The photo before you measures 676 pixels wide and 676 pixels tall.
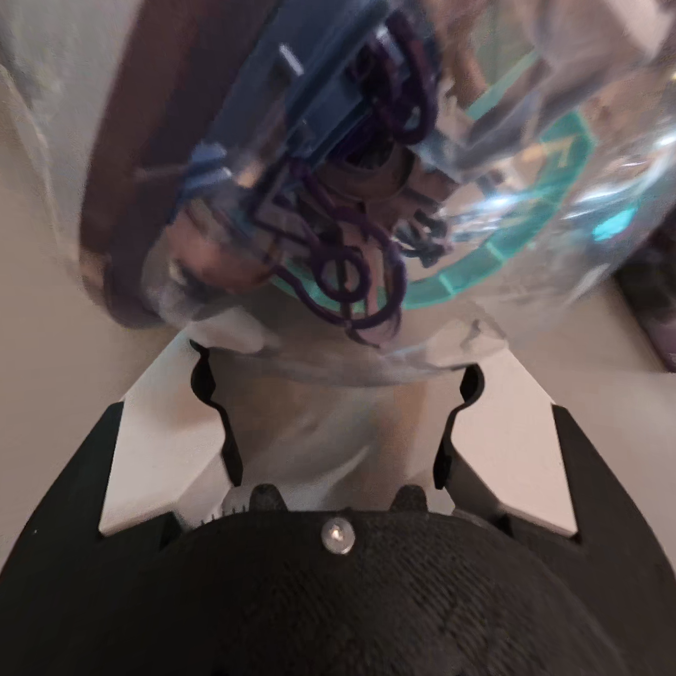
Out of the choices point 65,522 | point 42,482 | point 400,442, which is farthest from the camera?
point 400,442

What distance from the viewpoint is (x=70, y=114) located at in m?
0.04

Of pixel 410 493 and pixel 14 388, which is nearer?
pixel 410 493

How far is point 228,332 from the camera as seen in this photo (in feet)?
0.23

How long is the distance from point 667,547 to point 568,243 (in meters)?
0.31

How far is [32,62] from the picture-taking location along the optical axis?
1.46 inches

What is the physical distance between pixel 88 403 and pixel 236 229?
0.13 meters

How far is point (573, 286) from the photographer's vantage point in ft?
0.62

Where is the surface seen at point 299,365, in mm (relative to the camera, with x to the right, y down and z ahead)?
(-10, 7, 76)

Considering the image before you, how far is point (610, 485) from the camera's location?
61mm

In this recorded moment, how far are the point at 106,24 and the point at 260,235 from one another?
28mm

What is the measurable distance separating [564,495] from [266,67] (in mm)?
90

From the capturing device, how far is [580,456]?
67 millimetres

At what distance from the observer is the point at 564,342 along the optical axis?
0.23 metres

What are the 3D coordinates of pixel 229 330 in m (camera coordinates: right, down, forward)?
(-0.026, -0.002, 0.068)

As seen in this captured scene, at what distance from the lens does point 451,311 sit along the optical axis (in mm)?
64

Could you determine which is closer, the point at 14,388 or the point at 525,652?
the point at 525,652

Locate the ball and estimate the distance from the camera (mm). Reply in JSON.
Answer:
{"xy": [365, 201], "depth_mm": 50}
